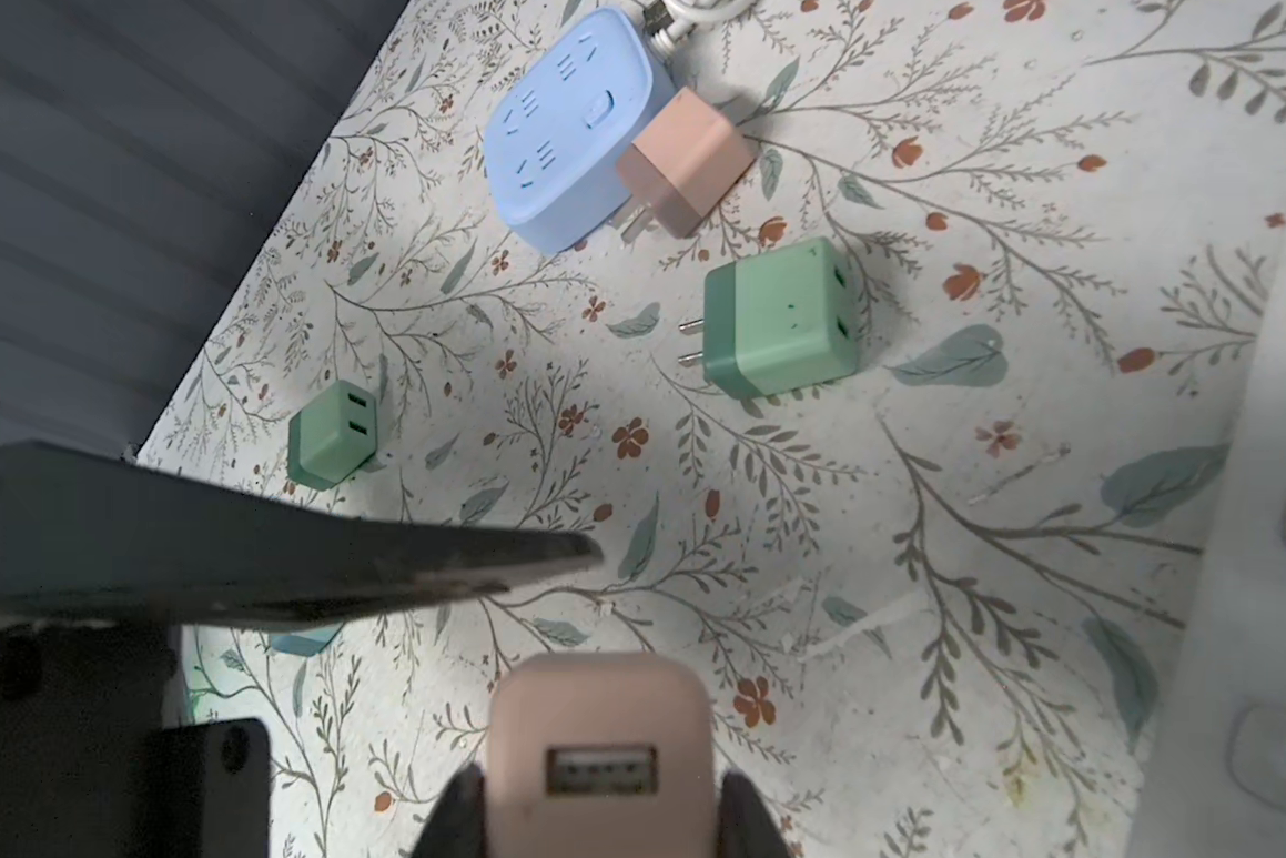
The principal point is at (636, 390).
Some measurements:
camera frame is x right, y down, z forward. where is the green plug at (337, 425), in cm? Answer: [-14.1, 1.9, 39.5]
